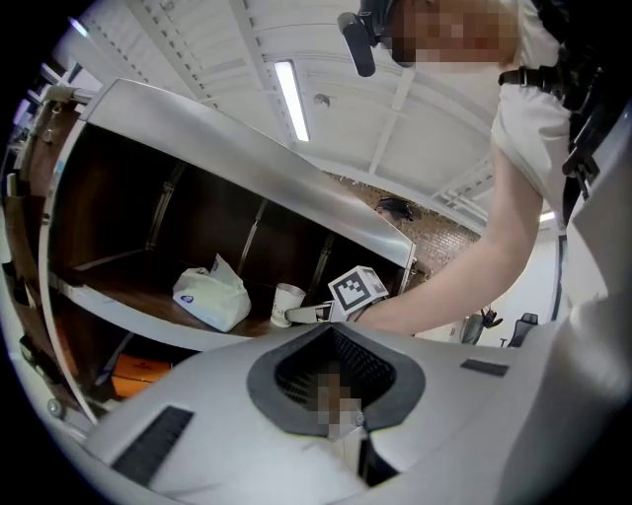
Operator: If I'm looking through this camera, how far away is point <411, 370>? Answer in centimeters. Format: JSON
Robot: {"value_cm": 4.6}
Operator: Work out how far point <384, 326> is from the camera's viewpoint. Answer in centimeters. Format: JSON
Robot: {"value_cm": 22.4}
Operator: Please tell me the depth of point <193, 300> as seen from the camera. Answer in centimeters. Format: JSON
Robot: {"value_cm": 22.0}
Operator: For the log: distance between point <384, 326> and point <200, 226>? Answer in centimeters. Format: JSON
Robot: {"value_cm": 61.4}
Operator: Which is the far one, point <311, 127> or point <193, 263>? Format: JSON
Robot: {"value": "point <311, 127>"}
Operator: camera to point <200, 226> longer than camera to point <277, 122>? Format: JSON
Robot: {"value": false}
